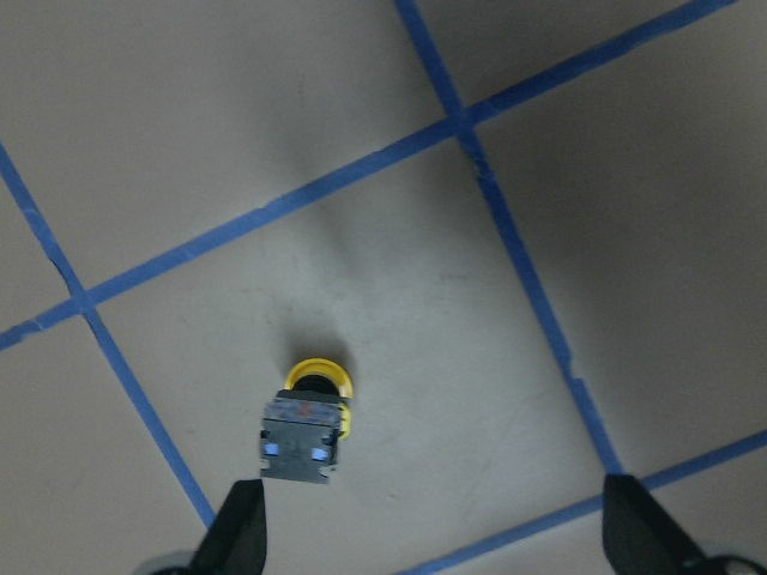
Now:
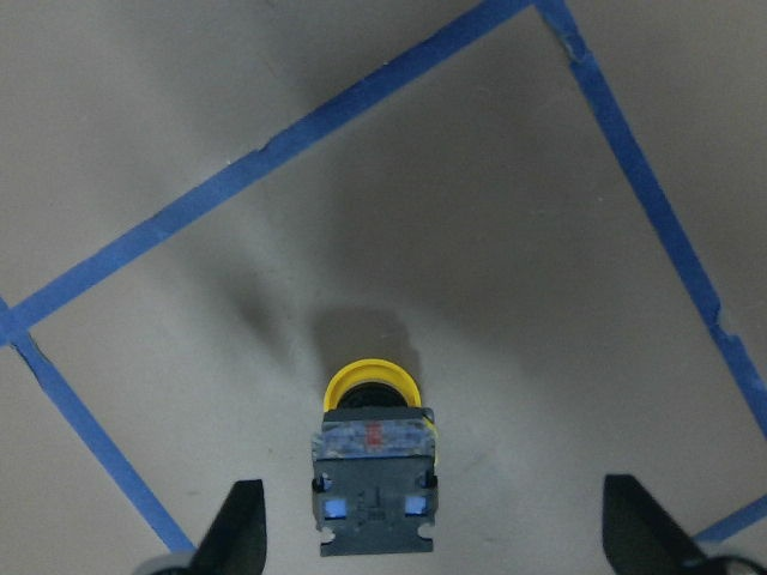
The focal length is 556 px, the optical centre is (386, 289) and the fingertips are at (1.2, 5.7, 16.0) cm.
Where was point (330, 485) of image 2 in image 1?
[269, 435]
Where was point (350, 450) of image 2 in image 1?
[285, 416]
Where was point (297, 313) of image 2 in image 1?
[275, 320]
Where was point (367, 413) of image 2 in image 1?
[304, 395]
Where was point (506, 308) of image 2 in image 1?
[418, 338]
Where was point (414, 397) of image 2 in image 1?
[345, 388]
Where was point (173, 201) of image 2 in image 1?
[199, 235]
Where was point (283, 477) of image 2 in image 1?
[250, 427]
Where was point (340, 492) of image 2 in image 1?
[275, 440]
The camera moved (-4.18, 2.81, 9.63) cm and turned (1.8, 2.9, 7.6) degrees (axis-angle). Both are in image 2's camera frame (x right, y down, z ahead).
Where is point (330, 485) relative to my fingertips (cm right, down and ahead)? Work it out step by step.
Same point in image 1: (269, 435)
Lens distortion: small
Without the rotation = (269, 435) rotated by (-1.8, -2.9, -7.6) degrees = (260, 472)
Parallax in x = 260 - 330 = -70 px
Pixels from centre = 260 - 386 = -126 px
Depth = (focal length * move right - pixels from centre * move ahead) / parallax = (556 * (-4.18) - (-126) * 9.63) / (-70) = (-2324.08 - (-1213.38)) / (-70) = -1110.7 / (-70) = 15.9 cm
Right of the camera = (x - centre x) * depth / focal length = (330 - 386) * 15.9 / 556 = -1.6 cm
Down from the camera = (y - centre y) * depth / focal length = (485 - 289) * 15.9 / 556 = 5.6 cm
Offset = (right, down, depth) - fingertips = (-1.6, 5.6, 15.9) - (1.2, 5.7, 16.0) = (-2.8, -0.1, -0.1) cm
Between the fingers? maybe
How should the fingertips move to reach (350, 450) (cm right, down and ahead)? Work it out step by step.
Same point in image 1: (285, 416)
Lens distortion: small
Without the rotation = (285, 416) rotated by (-1.8, -2.9, -7.6) degrees = (274, 450)
Parallax in x = 274 - 350 = -76 px
Pixels from centre = 274 - 386 = -112 px
Depth = (focal length * move right - pixels from centre * move ahead) / parallax = (556 * (-4.18) - (-112) * 9.63) / (-76) = (-2324.08 - (-1078.56)) / (-76) = -1245.52 / (-76) = 16.4 cm
Right of the camera = (x - centre x) * depth / focal length = (350 - 386) * 16.4 / 556 = -1.1 cm
Down from the camera = (y - centre y) * depth / focal length = (450 - 289) * 16.4 / 556 = 4.7 cm
Offset = (right, down, depth) - fingertips = (-1.1, 4.7, 16.4) - (1.2, 5.7, 16.0) = (-2.3, -1.0, 0.4) cm
Between the fingers? maybe
